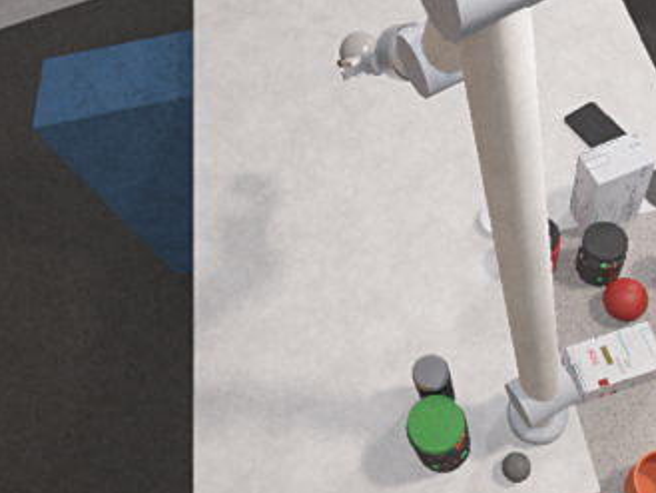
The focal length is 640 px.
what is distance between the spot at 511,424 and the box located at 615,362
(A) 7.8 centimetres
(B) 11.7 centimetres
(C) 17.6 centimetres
(C) 17.6 centimetres
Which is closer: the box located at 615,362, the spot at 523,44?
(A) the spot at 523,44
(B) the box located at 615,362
(A) the spot at 523,44
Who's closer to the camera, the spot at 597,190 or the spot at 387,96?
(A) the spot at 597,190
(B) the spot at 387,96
(A) the spot at 597,190
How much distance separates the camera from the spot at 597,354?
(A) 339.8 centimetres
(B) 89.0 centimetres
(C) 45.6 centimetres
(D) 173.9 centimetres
(B) 89.0 centimetres
